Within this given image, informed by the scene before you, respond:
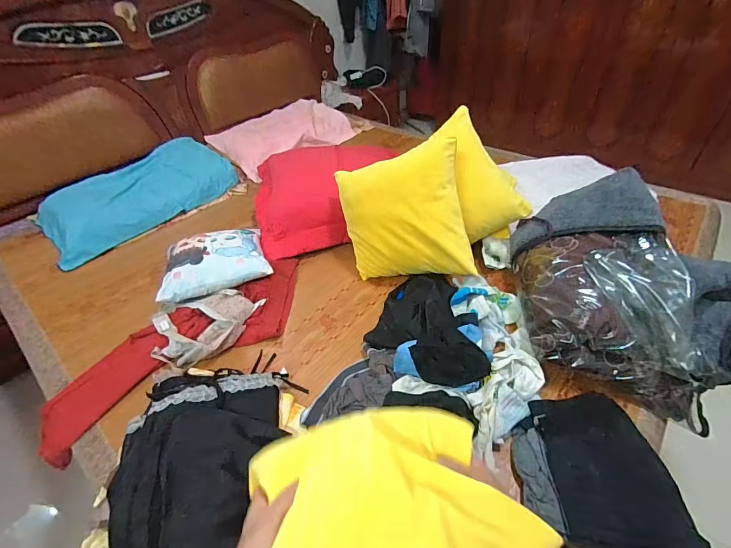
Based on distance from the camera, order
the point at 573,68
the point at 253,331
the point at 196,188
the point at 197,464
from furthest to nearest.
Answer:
the point at 573,68 > the point at 196,188 > the point at 253,331 > the point at 197,464

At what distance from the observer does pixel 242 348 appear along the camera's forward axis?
876 mm

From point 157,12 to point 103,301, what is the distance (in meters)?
1.222

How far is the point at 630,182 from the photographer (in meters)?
0.800

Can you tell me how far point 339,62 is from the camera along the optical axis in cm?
225.1

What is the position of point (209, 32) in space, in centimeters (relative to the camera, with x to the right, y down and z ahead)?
(-71.6, -111.0, 163.0)

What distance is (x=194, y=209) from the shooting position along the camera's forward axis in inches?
53.44

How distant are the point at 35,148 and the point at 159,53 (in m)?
0.623

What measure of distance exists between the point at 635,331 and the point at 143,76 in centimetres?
193.7

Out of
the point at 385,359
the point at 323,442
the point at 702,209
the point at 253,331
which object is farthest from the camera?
the point at 702,209

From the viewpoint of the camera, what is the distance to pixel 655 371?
691mm

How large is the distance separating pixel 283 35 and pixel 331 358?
185.0 cm

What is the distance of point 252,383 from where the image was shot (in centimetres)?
73.7

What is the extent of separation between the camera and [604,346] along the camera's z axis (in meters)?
0.701

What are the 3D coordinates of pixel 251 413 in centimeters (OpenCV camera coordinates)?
(-22.6, 27.6, 70.4)

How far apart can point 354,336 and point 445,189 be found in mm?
430

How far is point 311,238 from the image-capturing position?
3.635 feet

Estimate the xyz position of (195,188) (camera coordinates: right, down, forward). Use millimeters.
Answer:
(-656, -333, 1375)

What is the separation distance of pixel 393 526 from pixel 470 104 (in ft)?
8.617

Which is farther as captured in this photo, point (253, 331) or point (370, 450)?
point (253, 331)

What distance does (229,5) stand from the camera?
5.429ft

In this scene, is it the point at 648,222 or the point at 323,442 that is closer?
the point at 323,442

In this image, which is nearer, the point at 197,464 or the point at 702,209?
the point at 197,464
